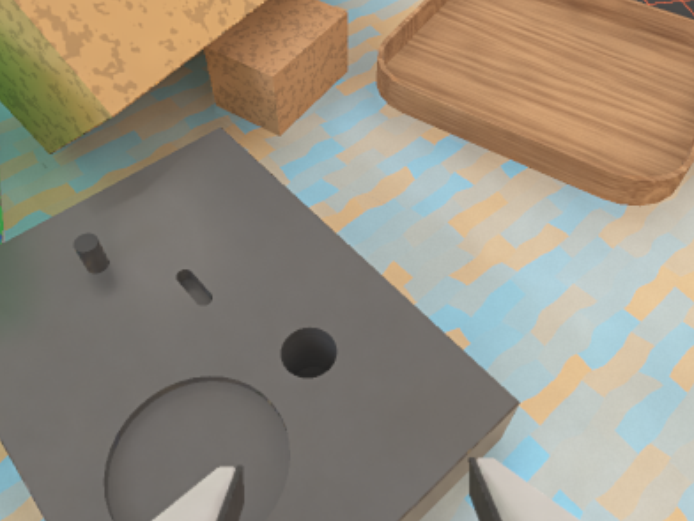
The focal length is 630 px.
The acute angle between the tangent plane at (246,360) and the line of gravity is 90°.
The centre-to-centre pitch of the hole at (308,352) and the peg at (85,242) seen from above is 71 mm.
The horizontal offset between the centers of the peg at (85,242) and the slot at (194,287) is 31 mm.
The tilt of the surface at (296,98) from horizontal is 90°.
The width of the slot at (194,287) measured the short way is 5 mm.
